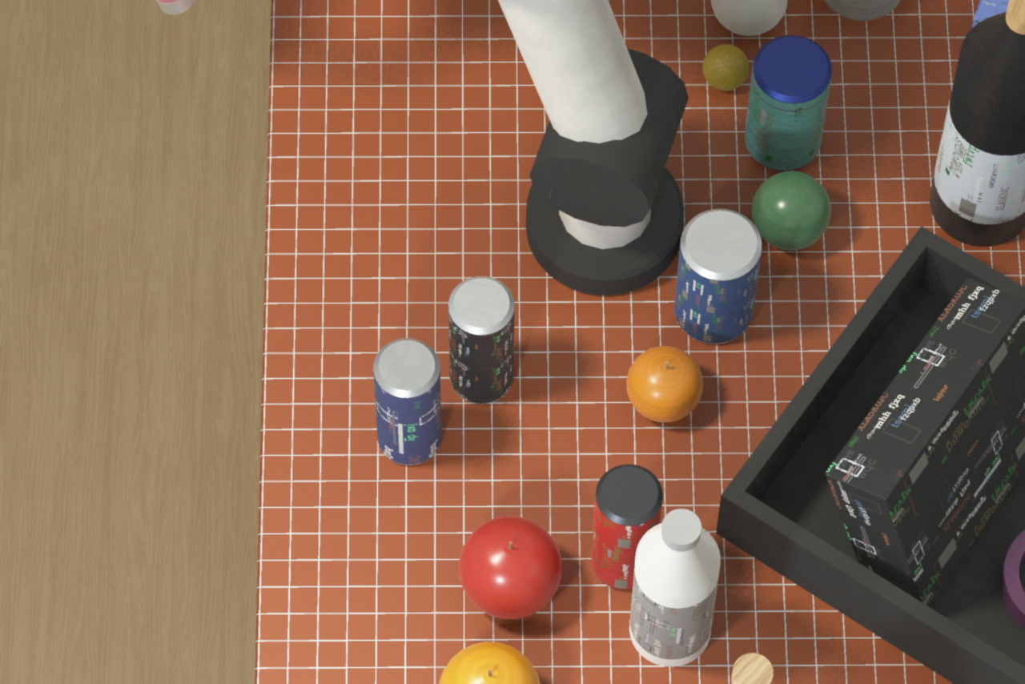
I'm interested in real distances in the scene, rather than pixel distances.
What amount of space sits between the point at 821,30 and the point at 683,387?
40.0 centimetres

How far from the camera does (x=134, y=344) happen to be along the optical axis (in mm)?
4205

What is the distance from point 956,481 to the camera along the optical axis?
3027 mm

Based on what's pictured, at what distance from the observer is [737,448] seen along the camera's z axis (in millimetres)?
3148

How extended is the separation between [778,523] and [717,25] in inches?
20.37

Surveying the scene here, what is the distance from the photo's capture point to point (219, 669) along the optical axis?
13.222 ft

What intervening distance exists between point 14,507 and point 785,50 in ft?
4.196

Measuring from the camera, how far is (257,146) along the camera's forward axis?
4320 mm

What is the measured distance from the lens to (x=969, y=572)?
10.157 ft

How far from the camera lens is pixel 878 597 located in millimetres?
3013

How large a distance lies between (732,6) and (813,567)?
1.727 ft

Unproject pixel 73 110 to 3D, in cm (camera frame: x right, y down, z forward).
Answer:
(-50.0, -26.3, 433.9)

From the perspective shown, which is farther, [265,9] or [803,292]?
[265,9]

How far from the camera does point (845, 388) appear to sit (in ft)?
10.403

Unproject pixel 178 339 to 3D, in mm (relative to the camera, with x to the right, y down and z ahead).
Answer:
(-369, -2, 4207)

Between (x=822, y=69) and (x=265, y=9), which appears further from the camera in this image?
(x=265, y=9)
